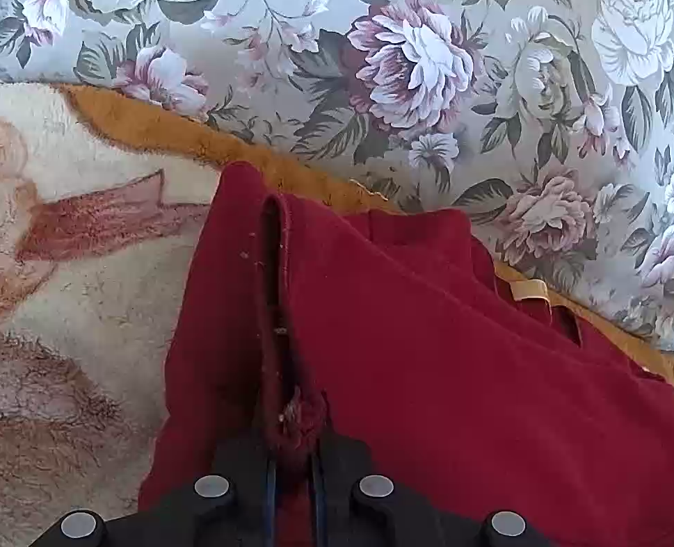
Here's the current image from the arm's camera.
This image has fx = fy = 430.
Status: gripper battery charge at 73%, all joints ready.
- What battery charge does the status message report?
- 73%
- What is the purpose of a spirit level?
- A spirit level is used to check whether a surface is perfectly horizontal or vertical.
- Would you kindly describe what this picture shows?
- A black gripper holds the edge of a dark red garment lying on a plush blanket, with a floral-patterned fabric surface behind it.
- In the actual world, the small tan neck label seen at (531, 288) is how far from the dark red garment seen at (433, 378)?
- 0.170 m
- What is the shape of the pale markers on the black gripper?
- The pale markers on the gripper are round.
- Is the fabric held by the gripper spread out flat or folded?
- The fabric is folded.
